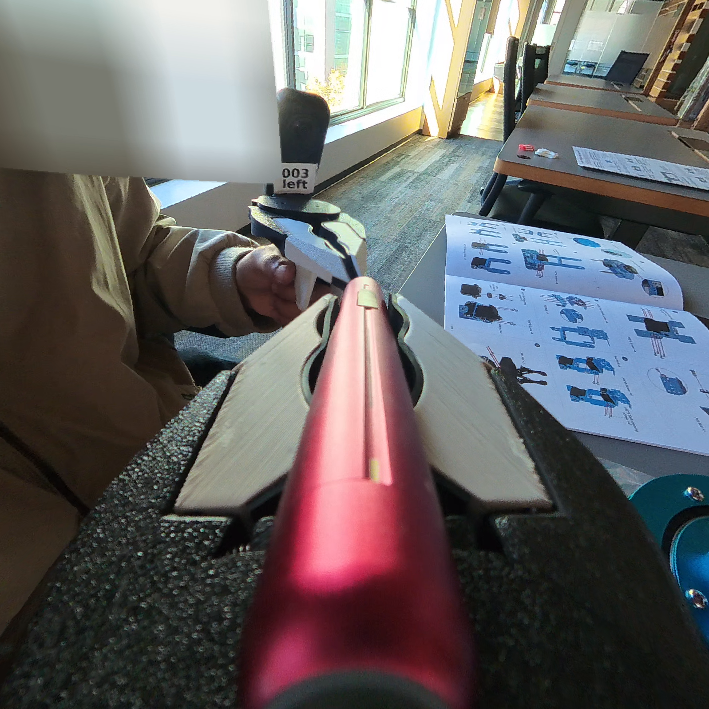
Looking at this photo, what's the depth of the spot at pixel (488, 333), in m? 0.365 m
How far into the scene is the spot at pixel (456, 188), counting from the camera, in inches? 115.9 in
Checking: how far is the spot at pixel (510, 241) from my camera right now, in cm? 50.0 cm
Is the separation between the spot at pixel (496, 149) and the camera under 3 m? nope
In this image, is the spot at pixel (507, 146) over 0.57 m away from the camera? yep
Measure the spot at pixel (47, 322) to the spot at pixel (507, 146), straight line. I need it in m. 1.116 m
